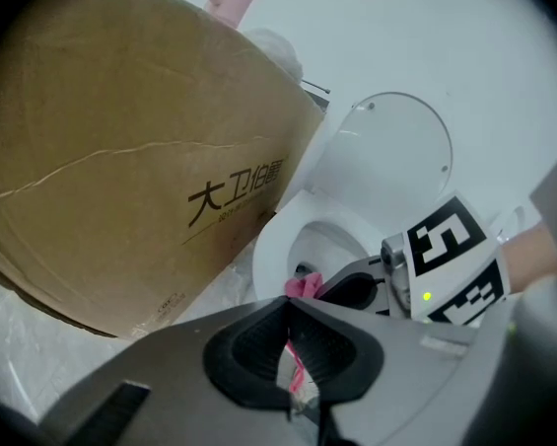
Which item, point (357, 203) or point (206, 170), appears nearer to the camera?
point (206, 170)

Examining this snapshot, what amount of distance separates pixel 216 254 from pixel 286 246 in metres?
0.263

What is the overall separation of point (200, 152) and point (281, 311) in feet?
0.658

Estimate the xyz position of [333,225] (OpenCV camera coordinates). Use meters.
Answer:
(0.161, 0.007, 0.417)

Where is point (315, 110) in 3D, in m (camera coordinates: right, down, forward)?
(0.118, -0.363, 0.403)

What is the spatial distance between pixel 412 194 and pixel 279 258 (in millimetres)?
436

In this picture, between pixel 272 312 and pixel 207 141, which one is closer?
pixel 272 312

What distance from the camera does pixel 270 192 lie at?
1.815 feet

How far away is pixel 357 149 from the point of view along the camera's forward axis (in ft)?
1.207

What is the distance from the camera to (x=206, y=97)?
124mm

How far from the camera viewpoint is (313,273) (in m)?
0.191

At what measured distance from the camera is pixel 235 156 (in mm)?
243

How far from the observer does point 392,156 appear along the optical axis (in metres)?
0.335

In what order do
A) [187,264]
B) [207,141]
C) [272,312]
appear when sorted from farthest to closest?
[187,264] > [207,141] > [272,312]

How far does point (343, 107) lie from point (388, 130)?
31.0cm

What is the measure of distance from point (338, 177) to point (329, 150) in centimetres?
8.4

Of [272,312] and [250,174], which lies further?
[250,174]

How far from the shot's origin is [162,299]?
0.858ft

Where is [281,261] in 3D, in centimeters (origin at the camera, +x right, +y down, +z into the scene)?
(0.5, 6.4, 24.0)

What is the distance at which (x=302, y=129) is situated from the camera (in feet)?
1.420

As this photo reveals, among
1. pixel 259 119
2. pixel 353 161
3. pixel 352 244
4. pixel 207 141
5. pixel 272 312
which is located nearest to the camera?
pixel 272 312

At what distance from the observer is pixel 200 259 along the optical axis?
34.4 cm

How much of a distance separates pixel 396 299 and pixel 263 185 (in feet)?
1.366
